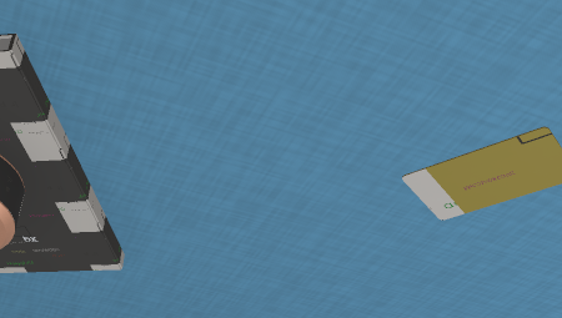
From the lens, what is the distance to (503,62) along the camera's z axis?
16.52 inches

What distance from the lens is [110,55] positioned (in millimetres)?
420

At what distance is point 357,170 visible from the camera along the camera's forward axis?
0.49 meters

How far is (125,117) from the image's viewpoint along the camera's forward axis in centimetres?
45.8

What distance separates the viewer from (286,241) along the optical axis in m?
0.56

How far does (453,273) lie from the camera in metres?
0.58

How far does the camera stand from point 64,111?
17.92 inches

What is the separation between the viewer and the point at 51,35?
1.345 ft
